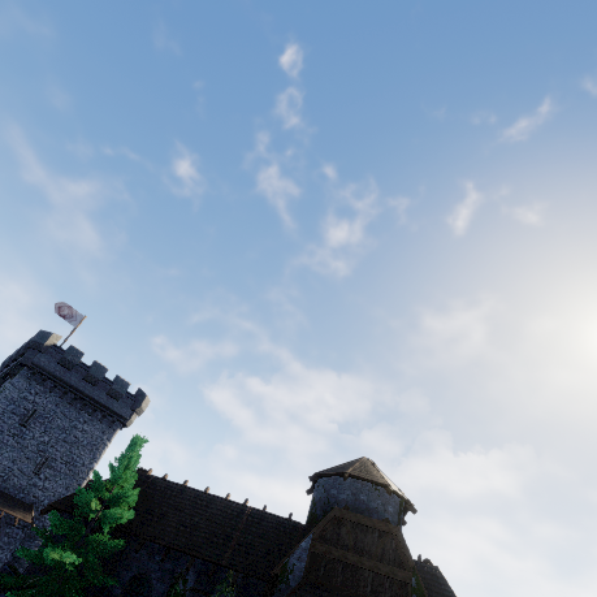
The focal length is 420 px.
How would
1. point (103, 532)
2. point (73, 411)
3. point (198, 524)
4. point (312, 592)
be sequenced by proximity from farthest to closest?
point (73, 411) → point (198, 524) → point (103, 532) → point (312, 592)

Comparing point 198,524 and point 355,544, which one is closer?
point 355,544

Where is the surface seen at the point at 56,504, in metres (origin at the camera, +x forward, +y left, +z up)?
(22.18, 12.30, -10.48)

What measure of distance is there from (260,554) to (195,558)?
123 inches

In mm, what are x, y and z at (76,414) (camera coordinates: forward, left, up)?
(37815, 19484, -10181)

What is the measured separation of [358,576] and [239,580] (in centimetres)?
592

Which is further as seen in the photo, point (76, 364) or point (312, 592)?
point (76, 364)

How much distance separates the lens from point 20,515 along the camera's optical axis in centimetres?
3272

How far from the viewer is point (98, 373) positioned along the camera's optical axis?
128 feet

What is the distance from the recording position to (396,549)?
18766 mm

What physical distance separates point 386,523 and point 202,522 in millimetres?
9718

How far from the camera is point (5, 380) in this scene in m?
39.6

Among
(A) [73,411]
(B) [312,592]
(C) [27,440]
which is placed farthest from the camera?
(A) [73,411]

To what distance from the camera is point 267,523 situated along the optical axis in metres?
23.1

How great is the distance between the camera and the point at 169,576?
20.6 metres

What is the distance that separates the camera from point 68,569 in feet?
58.5

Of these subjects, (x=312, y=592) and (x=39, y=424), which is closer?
(x=312, y=592)

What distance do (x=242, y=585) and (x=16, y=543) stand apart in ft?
73.9

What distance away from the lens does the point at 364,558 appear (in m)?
18.4

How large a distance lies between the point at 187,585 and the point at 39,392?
23.9 meters

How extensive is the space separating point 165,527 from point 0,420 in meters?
20.7

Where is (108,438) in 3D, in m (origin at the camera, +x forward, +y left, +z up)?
(39.04, 17.16, -12.76)

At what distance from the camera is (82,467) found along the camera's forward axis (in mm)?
36967
